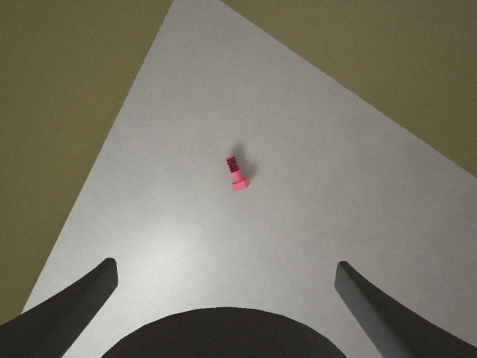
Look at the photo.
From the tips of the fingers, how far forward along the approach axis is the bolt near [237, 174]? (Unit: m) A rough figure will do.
0.24 metres
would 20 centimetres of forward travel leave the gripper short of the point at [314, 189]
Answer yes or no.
Yes
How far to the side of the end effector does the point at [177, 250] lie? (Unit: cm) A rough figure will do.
Left by 10 centimetres
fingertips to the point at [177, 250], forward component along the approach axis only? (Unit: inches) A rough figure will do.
10 inches
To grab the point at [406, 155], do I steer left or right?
Right
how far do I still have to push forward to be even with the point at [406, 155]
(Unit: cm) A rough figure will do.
25 centimetres
